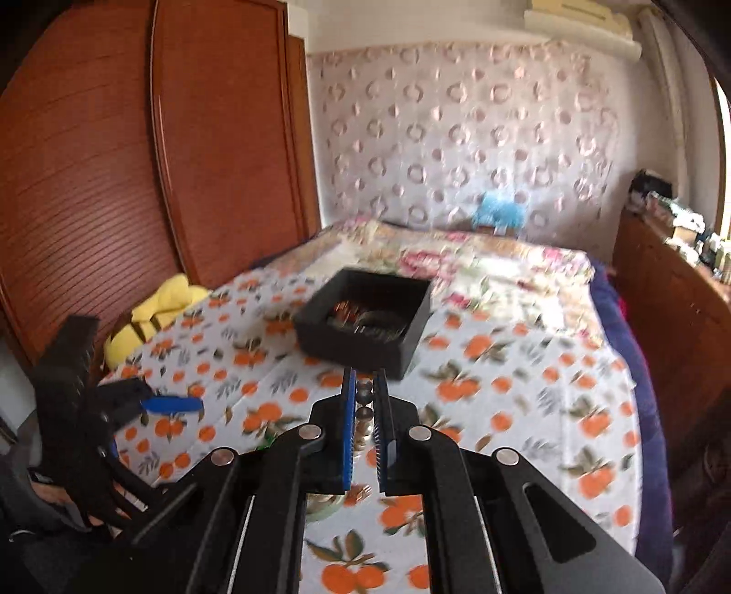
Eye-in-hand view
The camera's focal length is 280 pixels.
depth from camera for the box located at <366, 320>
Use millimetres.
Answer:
Along the camera's viewing axis, the box located at <366, 320> is 343mm out.
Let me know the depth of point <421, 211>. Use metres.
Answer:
The range from the camera to point <421, 211> is 2.064m.
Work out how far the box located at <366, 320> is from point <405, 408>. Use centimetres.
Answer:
The real-world distance between the box located at <366, 320> and point <405, 408> is approximately 24.9cm.
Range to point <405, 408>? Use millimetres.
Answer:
In camera coordinates, point <405, 408> has a depth of 95mm.
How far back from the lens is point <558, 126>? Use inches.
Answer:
Point <558, 126> has a depth from the camera of 49.0in.
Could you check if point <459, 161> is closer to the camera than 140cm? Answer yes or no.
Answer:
no
